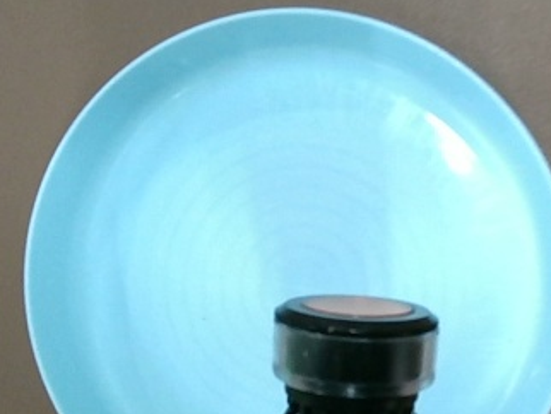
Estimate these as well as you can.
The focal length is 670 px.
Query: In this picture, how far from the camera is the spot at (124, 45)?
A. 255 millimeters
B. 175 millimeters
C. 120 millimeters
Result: A
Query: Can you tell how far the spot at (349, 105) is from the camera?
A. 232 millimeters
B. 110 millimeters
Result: A
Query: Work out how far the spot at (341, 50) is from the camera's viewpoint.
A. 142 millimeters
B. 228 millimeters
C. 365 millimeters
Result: B
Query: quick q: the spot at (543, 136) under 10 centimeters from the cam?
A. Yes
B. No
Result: B
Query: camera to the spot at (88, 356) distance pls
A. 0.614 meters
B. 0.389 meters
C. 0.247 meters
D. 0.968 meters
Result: C
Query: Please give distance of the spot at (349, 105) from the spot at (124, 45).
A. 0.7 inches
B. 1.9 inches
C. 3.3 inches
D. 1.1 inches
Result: C
